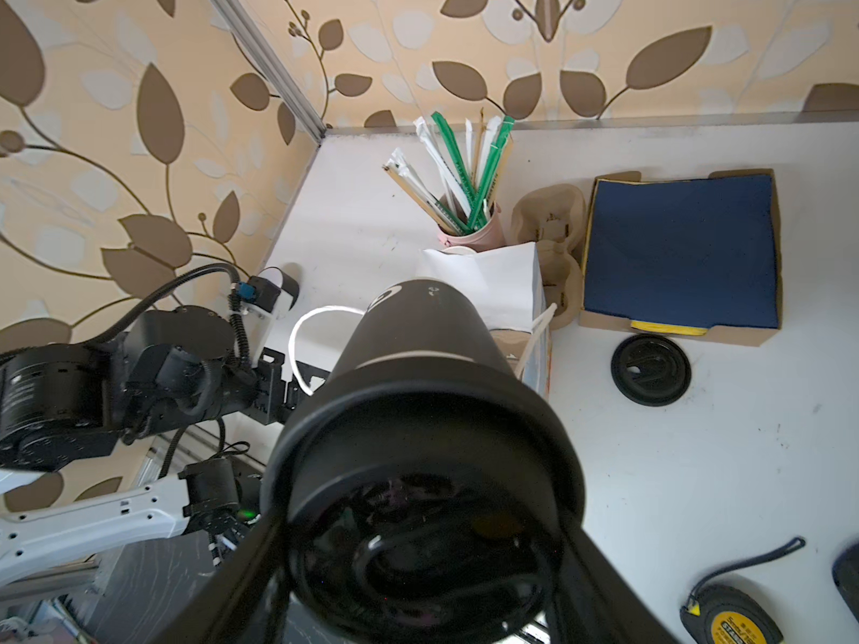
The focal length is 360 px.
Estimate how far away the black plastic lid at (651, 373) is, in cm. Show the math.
Actual size ≈ 8.6 cm
Edges: (651, 334), (651, 405)
Size in the image = 405 - 334 = 71 px
Depth = focal length * actual size / size in the image = 360 * 8.6 / 71 = 43.6 cm
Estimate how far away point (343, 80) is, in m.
0.800
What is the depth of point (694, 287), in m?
0.449
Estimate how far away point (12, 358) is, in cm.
28.9
